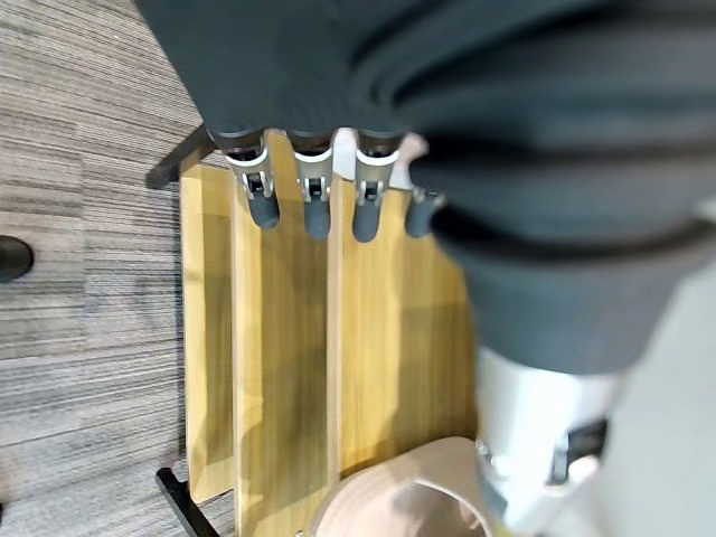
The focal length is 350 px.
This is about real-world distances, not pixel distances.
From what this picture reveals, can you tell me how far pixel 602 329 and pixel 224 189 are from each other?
1.888 ft

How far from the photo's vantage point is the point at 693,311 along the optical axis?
29.0 cm

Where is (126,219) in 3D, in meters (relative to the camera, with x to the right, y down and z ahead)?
(-0.373, -0.110, 0.547)

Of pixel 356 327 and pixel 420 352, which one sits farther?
pixel 420 352

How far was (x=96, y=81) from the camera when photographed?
51.0cm

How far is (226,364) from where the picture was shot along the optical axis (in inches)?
21.95

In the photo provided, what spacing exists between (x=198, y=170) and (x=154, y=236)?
142 mm

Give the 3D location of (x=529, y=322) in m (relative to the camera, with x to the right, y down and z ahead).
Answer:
(0.030, 0.006, 0.063)

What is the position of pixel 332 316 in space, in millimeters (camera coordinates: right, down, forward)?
(-26, 21, 282)

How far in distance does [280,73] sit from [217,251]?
20.68 inches

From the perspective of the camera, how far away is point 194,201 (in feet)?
1.719

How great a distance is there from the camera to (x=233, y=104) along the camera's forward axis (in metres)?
0.078

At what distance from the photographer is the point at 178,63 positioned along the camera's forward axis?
0.063m

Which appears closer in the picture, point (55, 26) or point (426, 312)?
point (426, 312)

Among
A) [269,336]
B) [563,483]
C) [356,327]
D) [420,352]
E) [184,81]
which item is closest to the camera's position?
[184,81]

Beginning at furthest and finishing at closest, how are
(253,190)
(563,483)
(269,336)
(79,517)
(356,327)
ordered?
(79,517) > (269,336) > (356,327) > (253,190) > (563,483)

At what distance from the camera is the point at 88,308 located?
519mm

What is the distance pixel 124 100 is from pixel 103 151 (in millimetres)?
89

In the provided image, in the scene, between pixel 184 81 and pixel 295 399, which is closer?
pixel 184 81

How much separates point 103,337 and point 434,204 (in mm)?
598

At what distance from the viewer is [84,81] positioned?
50.1cm

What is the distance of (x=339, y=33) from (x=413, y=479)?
32.9 cm

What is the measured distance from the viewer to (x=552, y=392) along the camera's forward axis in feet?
0.233
